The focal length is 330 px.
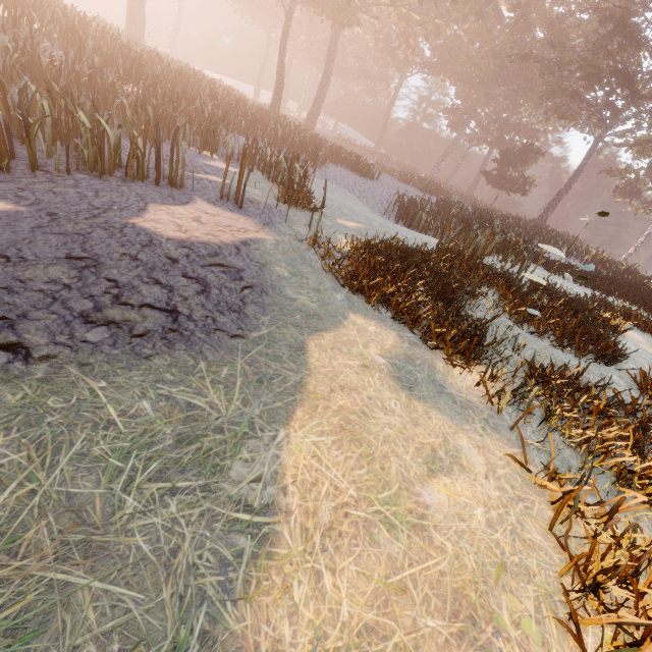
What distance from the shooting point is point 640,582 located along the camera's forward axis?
2.57m

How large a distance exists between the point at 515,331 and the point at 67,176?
8.92m

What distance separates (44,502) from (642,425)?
639cm

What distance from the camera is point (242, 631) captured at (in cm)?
156

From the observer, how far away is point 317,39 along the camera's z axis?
4850 cm

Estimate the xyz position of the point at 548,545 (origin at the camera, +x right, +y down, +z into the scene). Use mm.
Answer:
(1750, 1726, 2562)

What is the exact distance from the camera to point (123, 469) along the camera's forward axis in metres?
2.01

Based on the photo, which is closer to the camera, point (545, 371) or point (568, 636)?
point (568, 636)

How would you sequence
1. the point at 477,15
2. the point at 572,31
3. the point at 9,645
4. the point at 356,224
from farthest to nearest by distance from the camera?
the point at 572,31 > the point at 477,15 > the point at 356,224 > the point at 9,645

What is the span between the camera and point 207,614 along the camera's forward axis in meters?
1.57

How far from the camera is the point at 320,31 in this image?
5019cm

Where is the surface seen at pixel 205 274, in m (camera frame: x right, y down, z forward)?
(-1.63, -0.69, 4.39)

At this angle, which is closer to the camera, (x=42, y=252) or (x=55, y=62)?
(x=42, y=252)

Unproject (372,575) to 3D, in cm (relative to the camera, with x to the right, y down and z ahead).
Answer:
(28, 149, 195)

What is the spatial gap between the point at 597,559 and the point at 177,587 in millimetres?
2788

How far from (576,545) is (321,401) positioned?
93.7 inches

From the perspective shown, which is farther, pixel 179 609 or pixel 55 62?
pixel 55 62

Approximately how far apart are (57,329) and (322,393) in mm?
2369

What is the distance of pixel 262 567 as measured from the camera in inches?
71.0

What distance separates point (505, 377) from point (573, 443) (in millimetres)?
1238

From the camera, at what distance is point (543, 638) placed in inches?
77.7

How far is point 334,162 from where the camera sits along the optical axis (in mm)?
24875

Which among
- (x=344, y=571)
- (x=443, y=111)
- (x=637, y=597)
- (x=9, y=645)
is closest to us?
(x=9, y=645)
